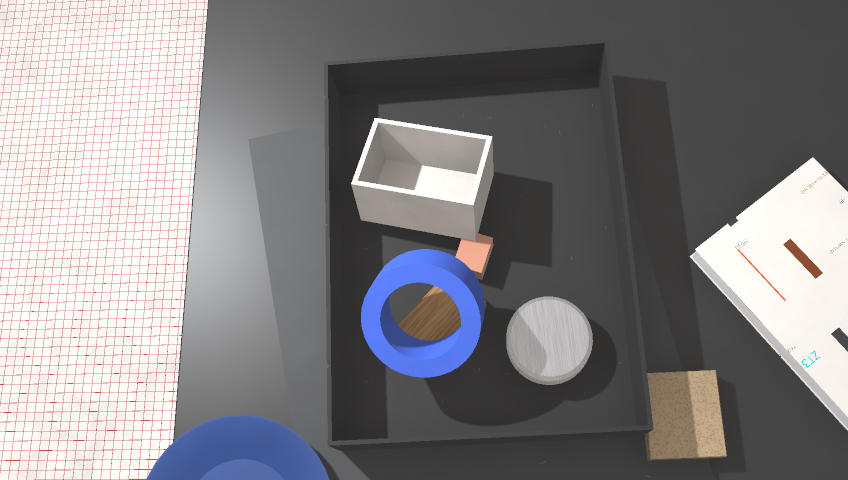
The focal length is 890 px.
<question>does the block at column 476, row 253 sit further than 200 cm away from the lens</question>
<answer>No</answer>
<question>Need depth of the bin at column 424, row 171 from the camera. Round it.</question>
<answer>97 cm</answer>
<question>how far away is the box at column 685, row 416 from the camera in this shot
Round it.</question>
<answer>86 cm</answer>
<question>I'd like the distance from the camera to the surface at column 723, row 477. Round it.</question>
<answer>87 cm</answer>
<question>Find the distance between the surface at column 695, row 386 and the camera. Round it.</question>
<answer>87 cm</answer>
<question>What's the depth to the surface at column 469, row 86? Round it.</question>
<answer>101 cm</answer>
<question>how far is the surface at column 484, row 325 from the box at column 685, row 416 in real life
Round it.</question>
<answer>22 cm</answer>
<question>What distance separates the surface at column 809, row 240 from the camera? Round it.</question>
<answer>90 cm</answer>
